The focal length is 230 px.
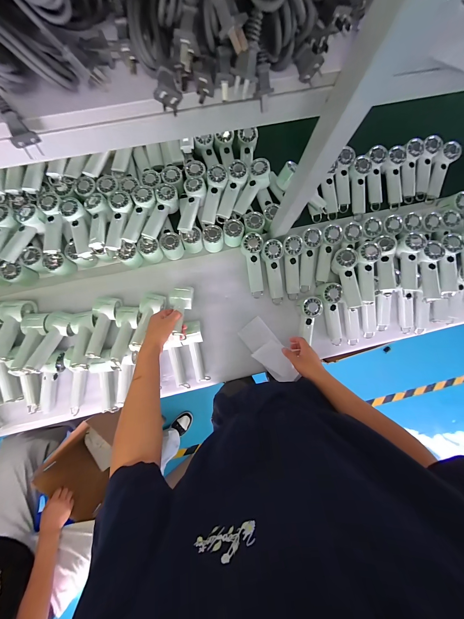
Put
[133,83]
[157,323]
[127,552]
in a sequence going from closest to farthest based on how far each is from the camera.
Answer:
[127,552] → [133,83] → [157,323]

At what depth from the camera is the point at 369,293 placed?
2.212ft

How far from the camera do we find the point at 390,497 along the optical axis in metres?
0.266

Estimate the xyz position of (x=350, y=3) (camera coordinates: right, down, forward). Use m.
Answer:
(0.140, -0.361, 0.274)

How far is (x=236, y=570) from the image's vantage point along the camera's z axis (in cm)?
22.4

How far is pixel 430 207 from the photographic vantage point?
79.1 cm

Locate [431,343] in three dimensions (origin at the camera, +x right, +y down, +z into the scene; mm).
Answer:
(1251, 210, 1451)

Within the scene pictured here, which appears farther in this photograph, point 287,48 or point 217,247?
point 217,247

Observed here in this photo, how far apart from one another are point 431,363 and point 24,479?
2122 mm

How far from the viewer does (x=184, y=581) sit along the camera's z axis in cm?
22.2

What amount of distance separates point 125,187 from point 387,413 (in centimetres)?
180.0

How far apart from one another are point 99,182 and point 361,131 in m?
0.801

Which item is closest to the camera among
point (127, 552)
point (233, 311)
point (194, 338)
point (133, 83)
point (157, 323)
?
point (127, 552)

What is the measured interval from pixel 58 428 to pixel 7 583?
17.60 inches

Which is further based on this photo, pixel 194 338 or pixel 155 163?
pixel 155 163

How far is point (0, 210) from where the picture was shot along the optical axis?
2.160 feet

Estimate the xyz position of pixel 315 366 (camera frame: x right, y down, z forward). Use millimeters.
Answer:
(206, 140, 571)

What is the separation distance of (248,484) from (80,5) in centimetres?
61.3

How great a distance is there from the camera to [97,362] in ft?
2.095

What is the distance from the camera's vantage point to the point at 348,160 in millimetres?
740

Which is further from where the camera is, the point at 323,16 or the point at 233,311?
the point at 233,311

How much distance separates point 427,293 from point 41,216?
1.154 metres

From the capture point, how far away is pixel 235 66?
241 mm
